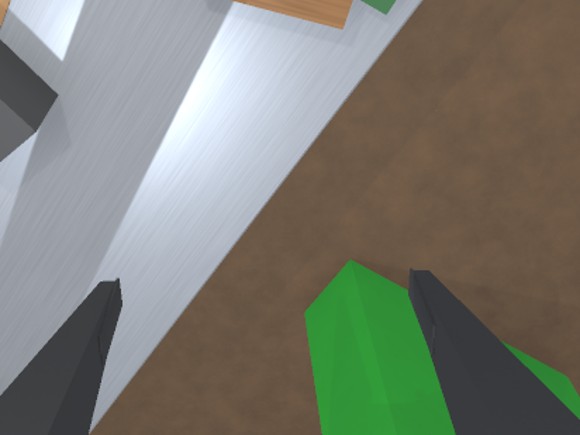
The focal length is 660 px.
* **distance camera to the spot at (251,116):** 17.4 inches.
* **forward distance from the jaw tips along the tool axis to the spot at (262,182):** 10.6 inches.
